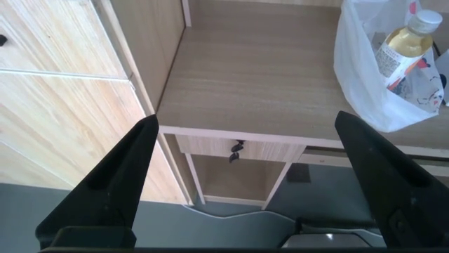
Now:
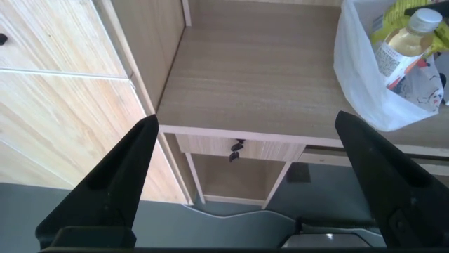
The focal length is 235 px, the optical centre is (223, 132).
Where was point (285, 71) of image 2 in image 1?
[285, 71]
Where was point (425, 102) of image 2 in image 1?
[425, 103]
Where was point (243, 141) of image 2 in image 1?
[243, 142]
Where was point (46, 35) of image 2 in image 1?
[46, 36]
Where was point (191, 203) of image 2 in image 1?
[191, 203]
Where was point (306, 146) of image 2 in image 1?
[307, 147]
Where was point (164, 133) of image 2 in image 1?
[164, 134]
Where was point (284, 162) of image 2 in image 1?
[284, 163]
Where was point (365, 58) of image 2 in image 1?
[365, 59]
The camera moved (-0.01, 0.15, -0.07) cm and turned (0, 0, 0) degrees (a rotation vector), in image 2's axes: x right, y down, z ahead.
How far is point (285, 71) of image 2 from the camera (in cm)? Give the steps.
Same point in image 1: (285, 71)
Lens distortion: small
With the camera's turn undone = (285, 71) rotated by (0, 0, 0) degrees = (285, 71)
Disparity in x = 285 - 285 = 0 px, too small to triangulate
Estimated depth: about 55.0 cm
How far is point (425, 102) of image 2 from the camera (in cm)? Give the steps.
Same point in image 1: (425, 103)
Lens distortion: small
With the camera's turn undone = (425, 103) rotated by (0, 0, 0) degrees = (425, 103)
Disparity in y = 103 - 102 = 1 px, too small to triangulate
Estimated depth: about 43.8 cm
